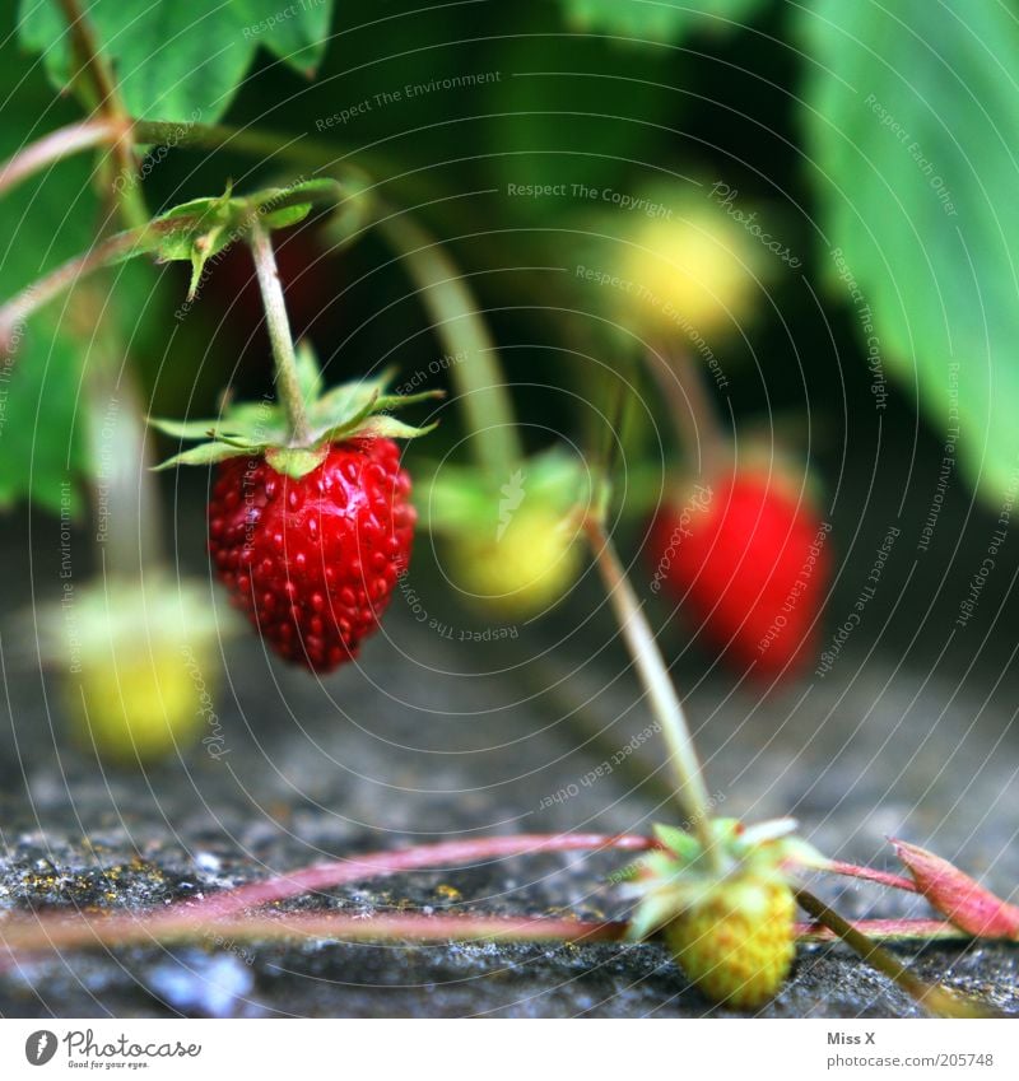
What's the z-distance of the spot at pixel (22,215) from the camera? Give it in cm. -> The camera is 15.7 cm from the spot at pixel (22,215).
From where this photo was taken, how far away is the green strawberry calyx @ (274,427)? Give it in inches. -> Somewhere near 4.7 in.
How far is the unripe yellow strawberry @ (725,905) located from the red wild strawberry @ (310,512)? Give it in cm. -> approx 3.4 cm
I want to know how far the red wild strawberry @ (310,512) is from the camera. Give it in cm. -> I'd say 12.0 cm.
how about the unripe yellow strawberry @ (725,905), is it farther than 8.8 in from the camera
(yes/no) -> No.
